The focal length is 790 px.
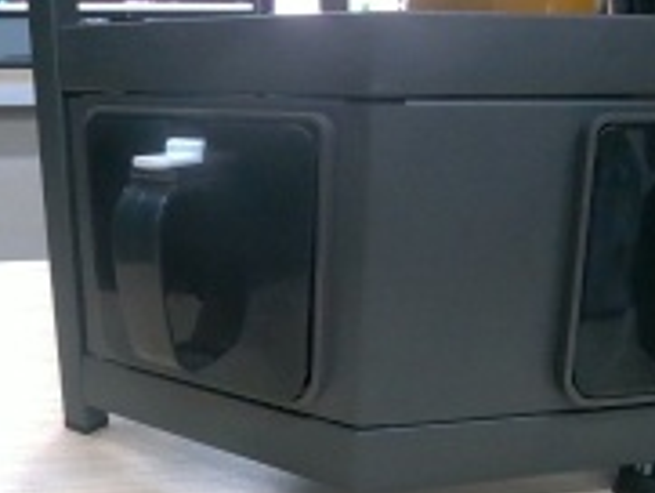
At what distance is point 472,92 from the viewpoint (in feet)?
0.62

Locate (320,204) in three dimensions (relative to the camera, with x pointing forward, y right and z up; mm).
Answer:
(189, -2, 10)

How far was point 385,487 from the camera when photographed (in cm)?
20.1

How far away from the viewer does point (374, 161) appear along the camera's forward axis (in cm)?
18.2

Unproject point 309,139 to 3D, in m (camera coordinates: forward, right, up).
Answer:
(0.188, -0.005, 0.025)

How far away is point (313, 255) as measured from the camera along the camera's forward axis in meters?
0.19

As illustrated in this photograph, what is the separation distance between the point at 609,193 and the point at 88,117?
0.14 m

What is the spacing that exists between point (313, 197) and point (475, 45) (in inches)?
1.95

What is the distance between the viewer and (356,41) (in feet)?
0.59

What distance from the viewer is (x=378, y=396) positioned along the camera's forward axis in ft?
0.64

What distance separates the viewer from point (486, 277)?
19.8cm

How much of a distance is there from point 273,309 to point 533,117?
0.08 meters

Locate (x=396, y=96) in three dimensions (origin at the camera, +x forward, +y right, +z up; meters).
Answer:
(0.181, 0.015, 0.033)

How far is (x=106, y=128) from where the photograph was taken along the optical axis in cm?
22.0

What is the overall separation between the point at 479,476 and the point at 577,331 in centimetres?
4.5

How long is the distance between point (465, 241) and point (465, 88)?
0.116 feet

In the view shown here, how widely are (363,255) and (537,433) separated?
0.07 m

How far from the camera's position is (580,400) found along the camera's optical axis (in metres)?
0.21
